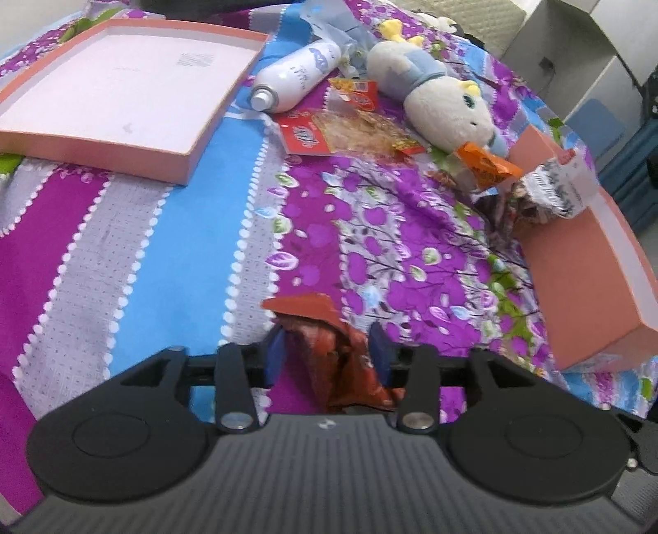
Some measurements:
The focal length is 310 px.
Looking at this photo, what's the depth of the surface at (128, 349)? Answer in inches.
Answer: around 5.5 inches
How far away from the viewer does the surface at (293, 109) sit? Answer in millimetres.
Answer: around 343 millimetres
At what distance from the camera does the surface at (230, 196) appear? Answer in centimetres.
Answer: around 23.2 centimetres
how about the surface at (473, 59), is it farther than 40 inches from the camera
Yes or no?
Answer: no
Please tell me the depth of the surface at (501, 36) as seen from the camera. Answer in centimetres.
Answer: around 137.8 centimetres
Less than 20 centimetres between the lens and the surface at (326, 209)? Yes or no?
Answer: no
